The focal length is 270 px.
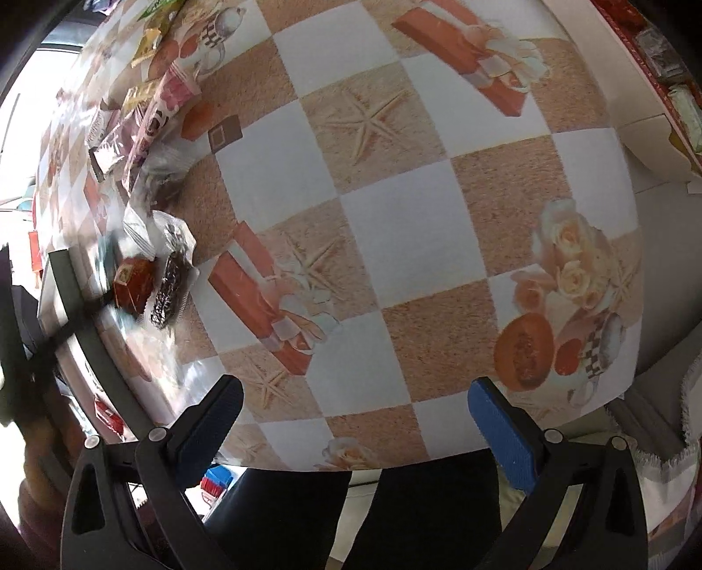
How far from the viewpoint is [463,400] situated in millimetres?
161

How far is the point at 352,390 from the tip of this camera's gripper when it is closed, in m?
0.050

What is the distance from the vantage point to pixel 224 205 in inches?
5.91

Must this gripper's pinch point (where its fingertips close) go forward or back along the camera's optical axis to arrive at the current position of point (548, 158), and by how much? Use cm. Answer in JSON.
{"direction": "back", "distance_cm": 2.4}

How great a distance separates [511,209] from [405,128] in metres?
0.071

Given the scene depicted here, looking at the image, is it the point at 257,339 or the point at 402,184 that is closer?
the point at 402,184

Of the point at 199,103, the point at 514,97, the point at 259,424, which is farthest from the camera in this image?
the point at 259,424

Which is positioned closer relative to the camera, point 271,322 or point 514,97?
point 514,97

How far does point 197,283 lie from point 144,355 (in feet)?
0.439

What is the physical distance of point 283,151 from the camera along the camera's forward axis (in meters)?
0.133

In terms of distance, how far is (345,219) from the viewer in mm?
140

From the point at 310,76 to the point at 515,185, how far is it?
5.17 inches

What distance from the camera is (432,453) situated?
0.180 metres

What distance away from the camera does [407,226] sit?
0.135 metres

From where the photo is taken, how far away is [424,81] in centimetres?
10.6

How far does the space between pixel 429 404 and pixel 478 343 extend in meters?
0.053

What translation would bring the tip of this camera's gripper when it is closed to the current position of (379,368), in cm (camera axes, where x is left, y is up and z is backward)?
(-1.7, -0.6, -3.5)

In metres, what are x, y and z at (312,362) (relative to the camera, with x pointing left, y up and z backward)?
(0.025, -0.041, -0.172)

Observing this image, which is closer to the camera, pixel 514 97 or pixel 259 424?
pixel 514 97

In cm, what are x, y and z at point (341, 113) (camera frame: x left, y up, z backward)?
(0.5, 10.2, -12.1)

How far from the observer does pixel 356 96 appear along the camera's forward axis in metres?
0.116

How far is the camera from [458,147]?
0.382 ft

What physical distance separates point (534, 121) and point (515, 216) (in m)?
0.062

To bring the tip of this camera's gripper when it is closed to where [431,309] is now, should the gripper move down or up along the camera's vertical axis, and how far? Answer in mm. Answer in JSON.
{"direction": "up", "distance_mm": 31}

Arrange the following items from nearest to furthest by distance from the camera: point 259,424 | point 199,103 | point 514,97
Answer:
point 514,97
point 199,103
point 259,424

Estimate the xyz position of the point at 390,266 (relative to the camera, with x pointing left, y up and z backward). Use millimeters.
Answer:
(-21, 18, -144)

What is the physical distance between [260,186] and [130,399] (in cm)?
31.5
